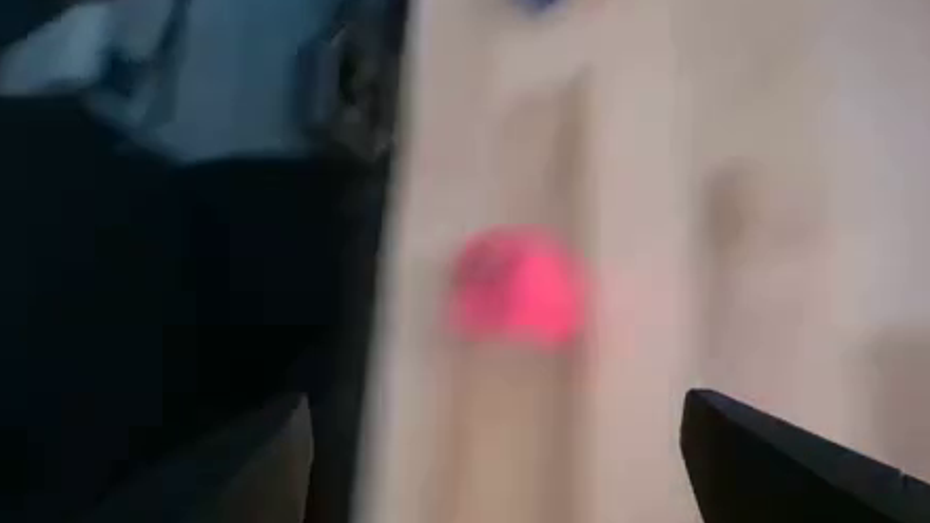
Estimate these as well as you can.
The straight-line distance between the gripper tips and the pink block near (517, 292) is 0.126m.
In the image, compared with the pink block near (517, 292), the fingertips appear lower.
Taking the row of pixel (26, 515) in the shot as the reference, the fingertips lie above it.
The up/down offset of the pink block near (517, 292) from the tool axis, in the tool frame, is 0.024m down.
